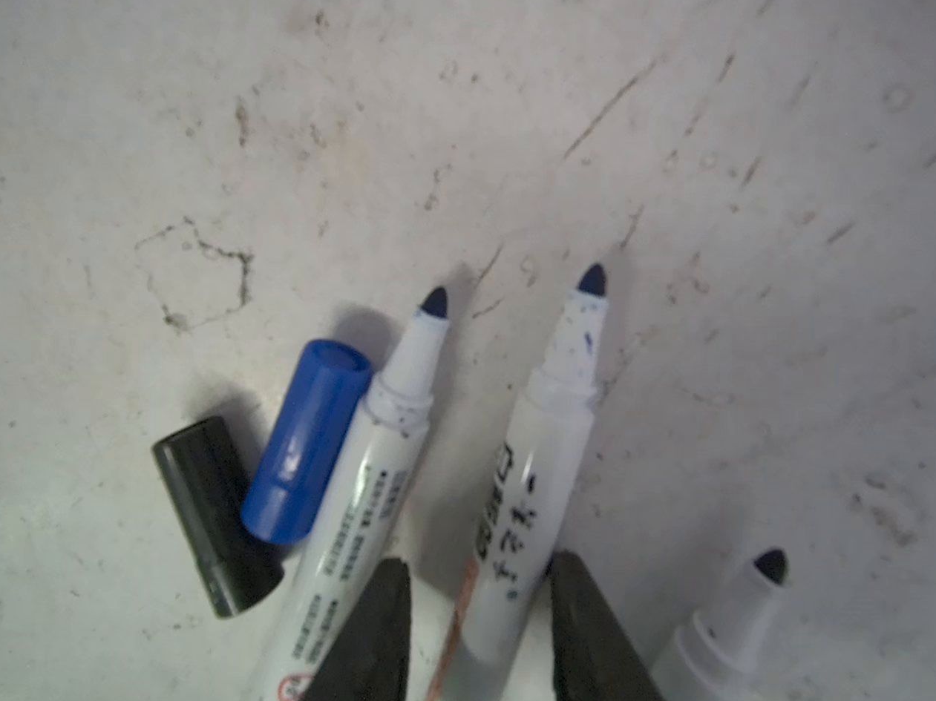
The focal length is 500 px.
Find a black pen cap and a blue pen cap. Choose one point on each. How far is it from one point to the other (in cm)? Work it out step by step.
Black pen cap: pixel (203, 472), depth ≈ 9.6 cm
Blue pen cap: pixel (331, 373), depth ≈ 8.9 cm
Offset across the image ≈ 3.3 cm
Depth offset = 9.6 - 8.9 = 0.7 cm
Straight-line distance = sqrt(offset across the image^2 + depth offset^2) = sqrt(3.3^2 + 0.7^2) = 3.4 cm
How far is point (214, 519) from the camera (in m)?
0.096
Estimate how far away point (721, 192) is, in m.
0.085
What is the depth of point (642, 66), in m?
0.084
